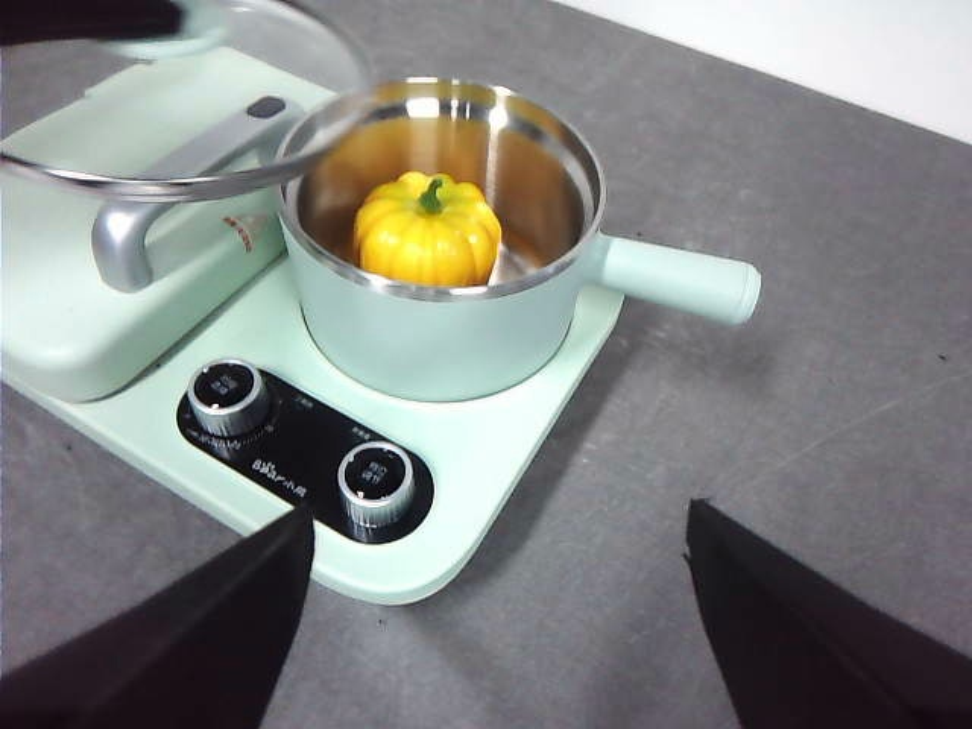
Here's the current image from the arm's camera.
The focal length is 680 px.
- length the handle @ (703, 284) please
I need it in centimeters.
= 7.7
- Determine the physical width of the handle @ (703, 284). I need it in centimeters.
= 2.8
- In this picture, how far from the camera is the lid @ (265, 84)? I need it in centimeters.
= 44.9
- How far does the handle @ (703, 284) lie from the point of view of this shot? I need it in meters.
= 0.331
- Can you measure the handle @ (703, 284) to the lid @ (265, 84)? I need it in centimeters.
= 31.3
